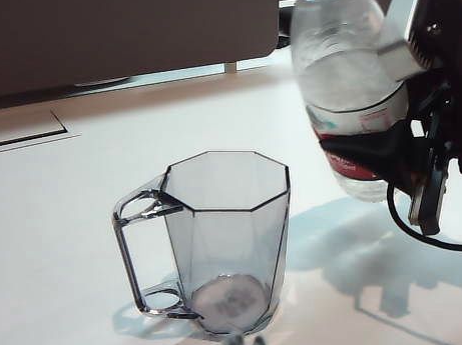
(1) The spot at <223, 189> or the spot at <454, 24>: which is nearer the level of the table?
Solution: spot at <223, 189>
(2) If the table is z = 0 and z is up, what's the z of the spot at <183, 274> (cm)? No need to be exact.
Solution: 5
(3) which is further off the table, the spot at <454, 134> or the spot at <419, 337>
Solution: spot at <454, 134>
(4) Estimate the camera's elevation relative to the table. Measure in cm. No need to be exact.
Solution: 24
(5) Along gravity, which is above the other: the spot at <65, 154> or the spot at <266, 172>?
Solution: spot at <266, 172>
